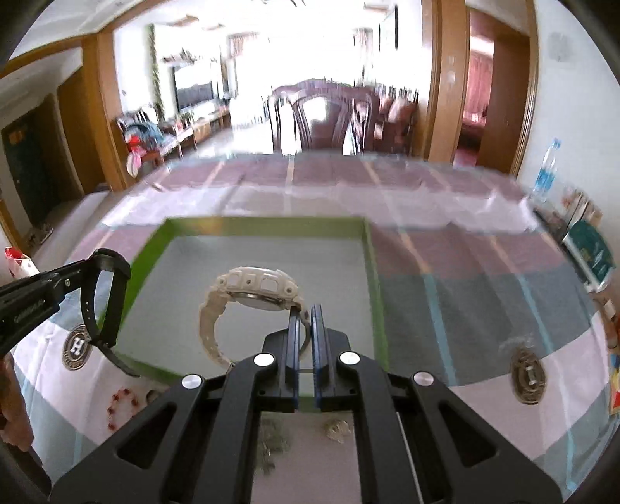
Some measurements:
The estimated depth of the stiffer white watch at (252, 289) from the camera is 0.1 m.
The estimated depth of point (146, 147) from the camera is 2.2 m.
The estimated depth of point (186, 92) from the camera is 3.2 m.
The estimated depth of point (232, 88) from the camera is 4.4 m.
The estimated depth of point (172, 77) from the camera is 2.7 m.
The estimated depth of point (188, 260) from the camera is 0.3 m.
